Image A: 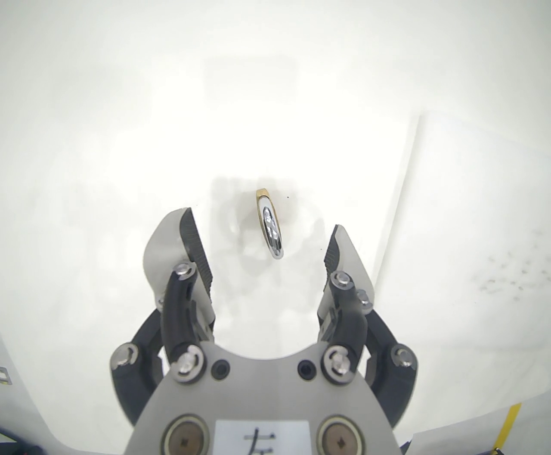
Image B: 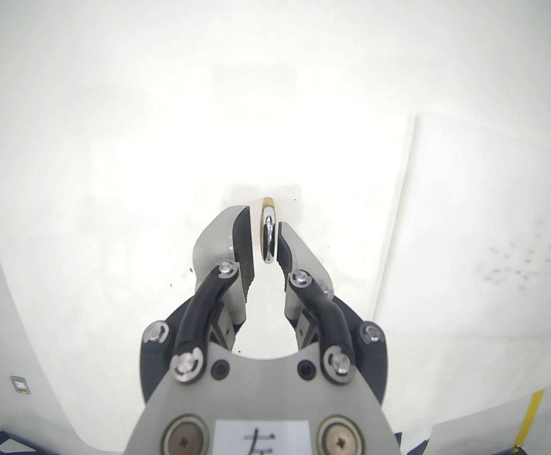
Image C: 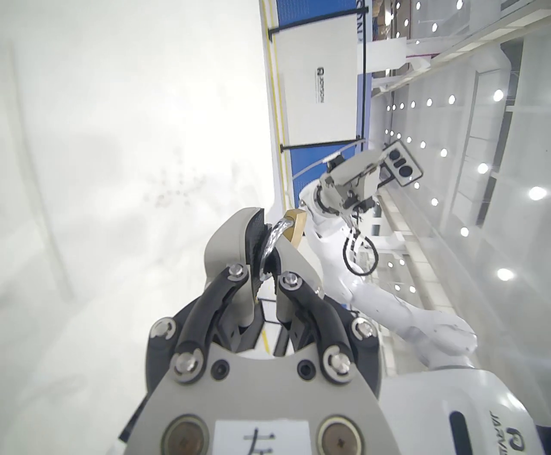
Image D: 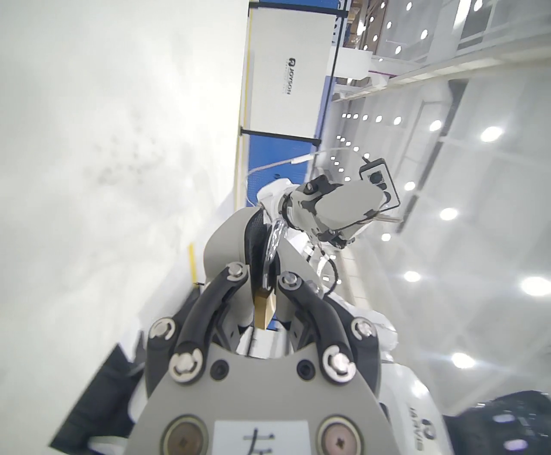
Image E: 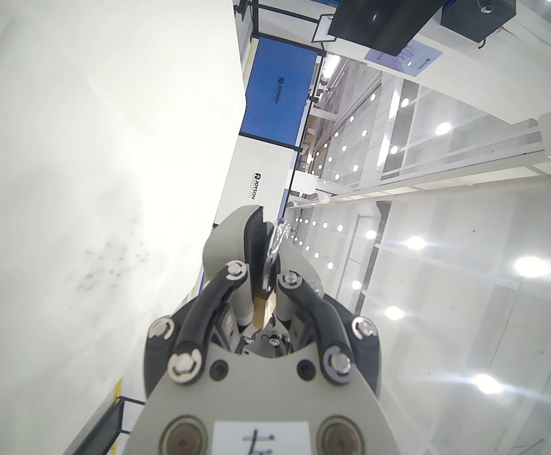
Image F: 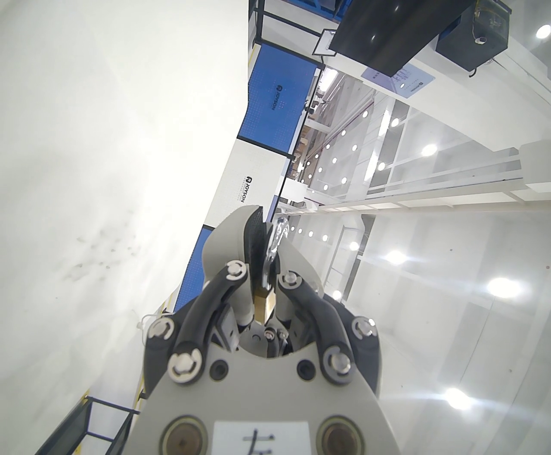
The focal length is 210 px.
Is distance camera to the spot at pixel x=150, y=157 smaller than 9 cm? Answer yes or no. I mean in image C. no
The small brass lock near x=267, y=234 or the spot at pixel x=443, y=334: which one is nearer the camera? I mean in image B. the small brass lock near x=267, y=234
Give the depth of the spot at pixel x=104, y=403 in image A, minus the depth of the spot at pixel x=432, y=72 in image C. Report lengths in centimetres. -479.1 cm
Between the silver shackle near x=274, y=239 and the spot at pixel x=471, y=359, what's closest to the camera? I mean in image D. the silver shackle near x=274, y=239
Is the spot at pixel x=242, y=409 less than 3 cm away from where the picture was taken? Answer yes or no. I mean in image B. no
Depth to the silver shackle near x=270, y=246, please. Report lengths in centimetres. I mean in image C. 12.2 cm
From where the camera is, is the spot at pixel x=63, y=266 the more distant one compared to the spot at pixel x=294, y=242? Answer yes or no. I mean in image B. yes
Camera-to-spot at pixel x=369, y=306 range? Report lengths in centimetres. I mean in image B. 19.5 cm
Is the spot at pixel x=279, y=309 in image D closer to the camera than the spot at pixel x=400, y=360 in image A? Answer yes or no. no
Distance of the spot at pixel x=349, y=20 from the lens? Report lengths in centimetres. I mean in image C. 203.5 cm
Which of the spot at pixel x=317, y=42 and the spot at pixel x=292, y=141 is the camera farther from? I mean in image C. the spot at pixel x=292, y=141
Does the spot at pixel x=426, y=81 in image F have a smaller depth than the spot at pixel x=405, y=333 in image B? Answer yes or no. no
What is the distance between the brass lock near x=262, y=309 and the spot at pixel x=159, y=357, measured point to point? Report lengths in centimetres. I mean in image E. 6.4 cm
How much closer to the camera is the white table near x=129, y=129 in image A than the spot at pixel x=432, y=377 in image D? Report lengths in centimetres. 391.3 cm
